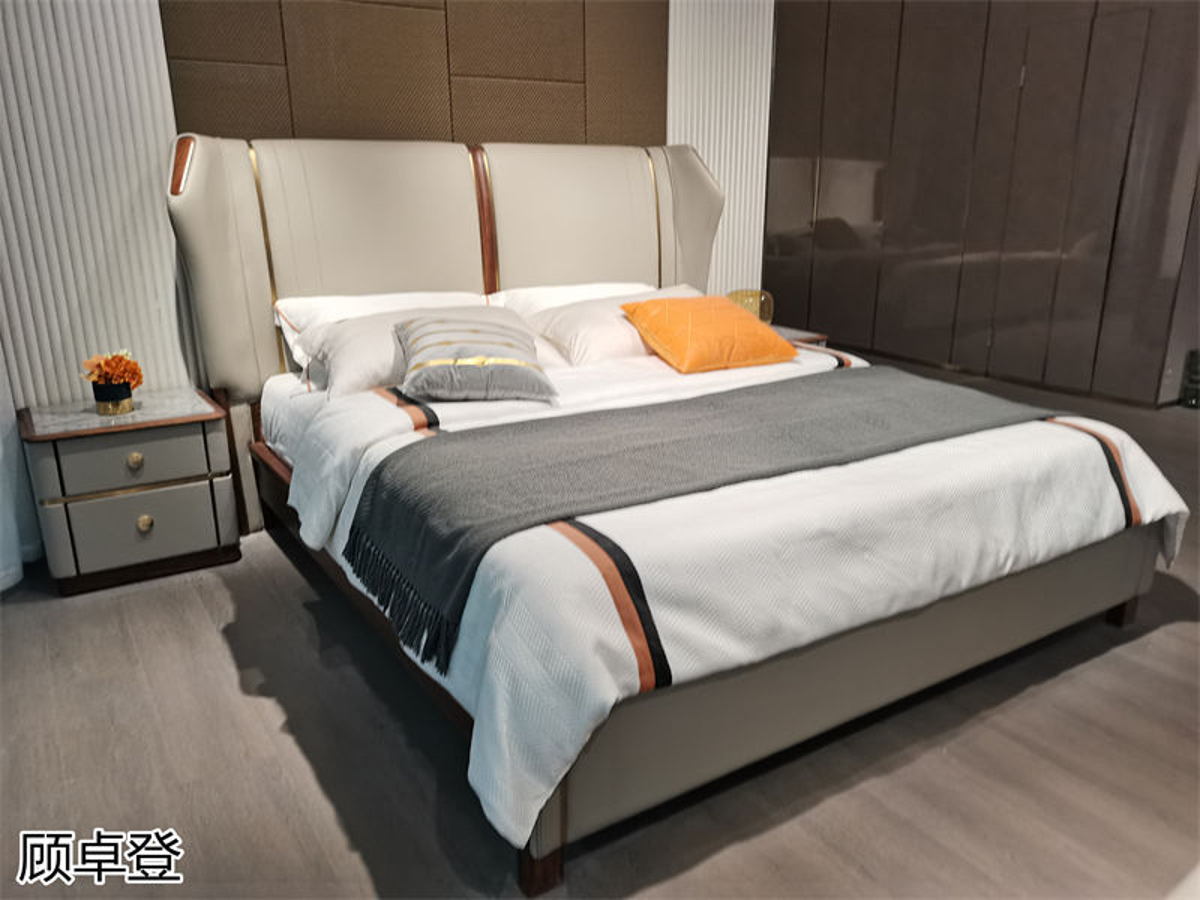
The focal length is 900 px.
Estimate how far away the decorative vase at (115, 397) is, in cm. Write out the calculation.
Endpoints: (93, 396), (133, 396)
Actual size: about 12.6 cm
Size in pixels = 133 - 93 = 40 px
Depth = focal length * actual size / size in pixels = 900 * 12.6 / 40 = 283.5 cm
